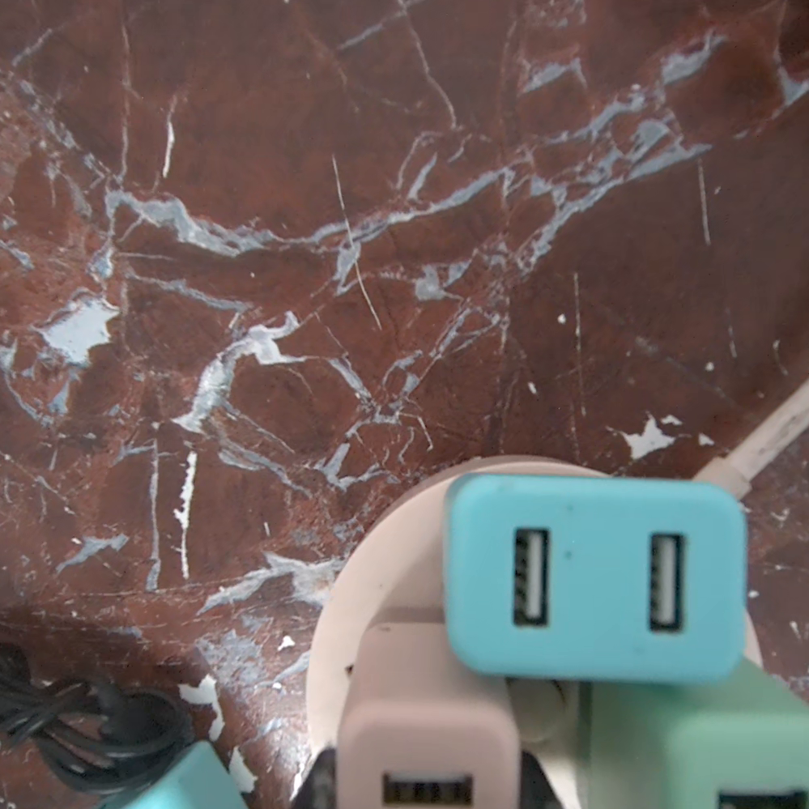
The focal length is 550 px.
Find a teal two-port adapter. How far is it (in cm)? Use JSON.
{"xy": [593, 569], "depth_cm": 7.5}
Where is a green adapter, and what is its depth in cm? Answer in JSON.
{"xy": [717, 775], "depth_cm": 7.4}
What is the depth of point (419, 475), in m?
0.149
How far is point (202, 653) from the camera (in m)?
0.153
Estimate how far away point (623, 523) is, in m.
0.075
